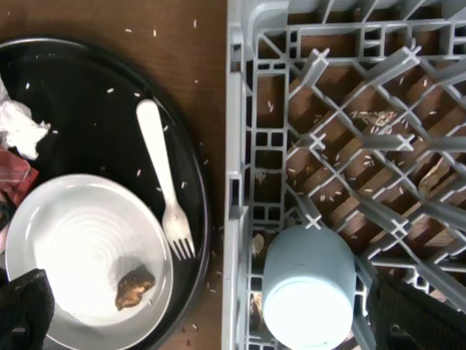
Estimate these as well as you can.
If I rotate the picture 90 degrees clockwise, is the gripper below or above the red snack wrapper?
=> below
A stop to keep the red snack wrapper from being dragged toward the gripper should go on which side of the red snack wrapper, right or left, in the camera's view?
=> right
